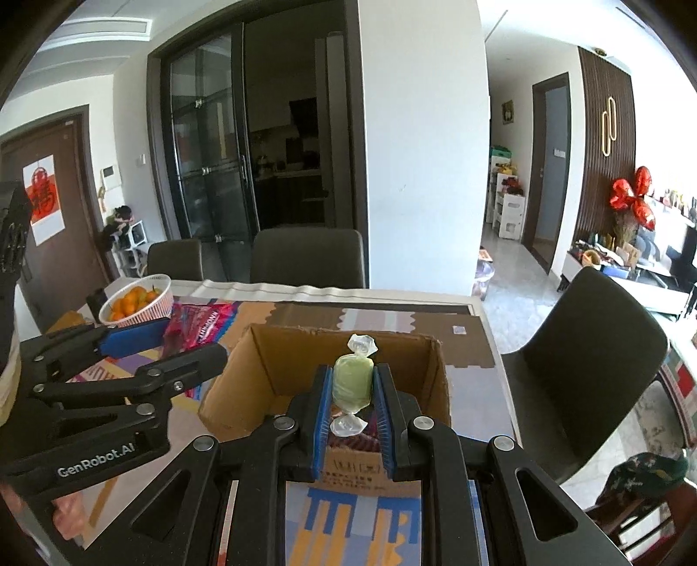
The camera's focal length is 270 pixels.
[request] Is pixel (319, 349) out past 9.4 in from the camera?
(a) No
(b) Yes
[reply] (b) Yes
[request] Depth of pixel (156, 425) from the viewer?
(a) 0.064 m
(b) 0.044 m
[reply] (a) 0.064 m
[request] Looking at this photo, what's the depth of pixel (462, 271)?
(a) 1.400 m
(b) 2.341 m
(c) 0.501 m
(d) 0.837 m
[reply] (a) 1.400 m
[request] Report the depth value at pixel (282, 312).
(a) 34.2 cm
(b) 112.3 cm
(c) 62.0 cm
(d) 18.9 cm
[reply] (c) 62.0 cm
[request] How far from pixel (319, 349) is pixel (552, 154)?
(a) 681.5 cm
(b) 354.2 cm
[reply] (b) 354.2 cm
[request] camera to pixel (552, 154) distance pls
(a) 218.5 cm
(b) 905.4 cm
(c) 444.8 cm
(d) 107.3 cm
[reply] (a) 218.5 cm
